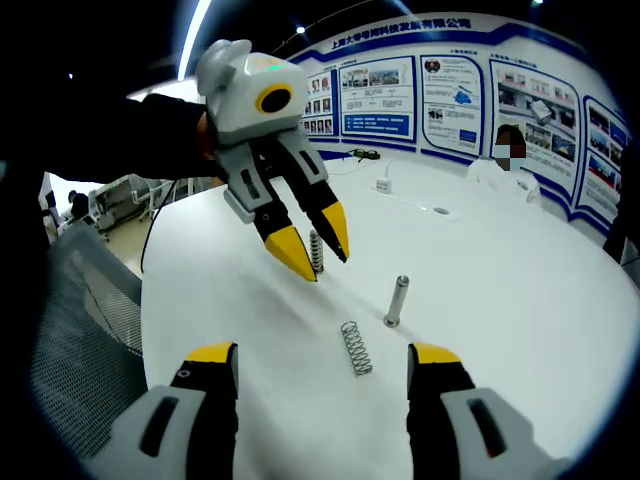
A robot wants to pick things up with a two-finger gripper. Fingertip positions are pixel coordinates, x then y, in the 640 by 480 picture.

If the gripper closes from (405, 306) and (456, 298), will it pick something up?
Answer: No

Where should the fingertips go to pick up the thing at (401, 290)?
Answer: [[376, 299], [417, 308]]

